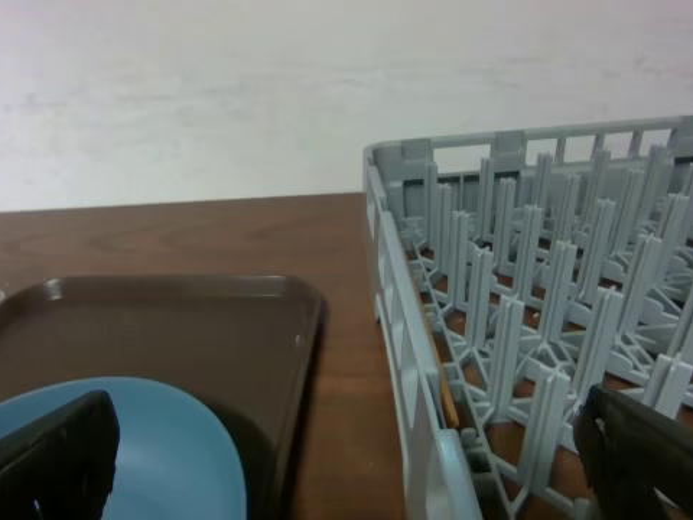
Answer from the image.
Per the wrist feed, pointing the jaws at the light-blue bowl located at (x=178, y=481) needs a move down.
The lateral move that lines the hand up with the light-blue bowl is 9.1 cm to the left.
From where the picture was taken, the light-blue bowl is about 26.1 cm away.
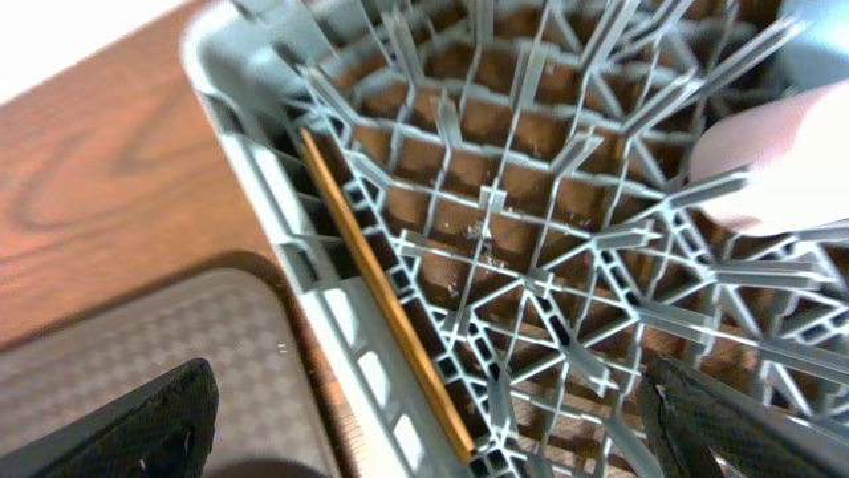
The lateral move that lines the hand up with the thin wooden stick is 5.6 cm to the left.
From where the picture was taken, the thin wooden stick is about 29.6 cm away.
